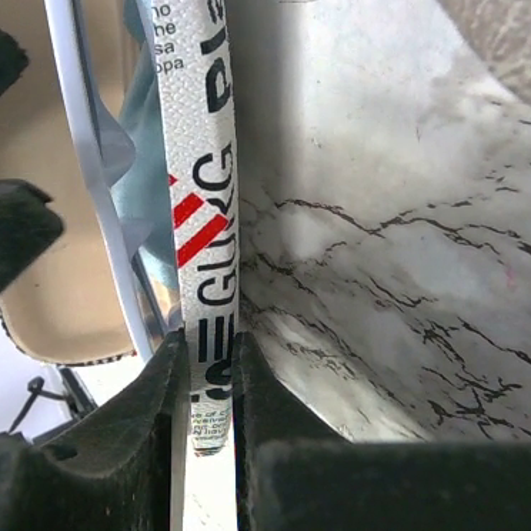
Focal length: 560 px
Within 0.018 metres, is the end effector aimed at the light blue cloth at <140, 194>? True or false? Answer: False
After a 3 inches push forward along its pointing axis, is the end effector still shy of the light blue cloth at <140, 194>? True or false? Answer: False
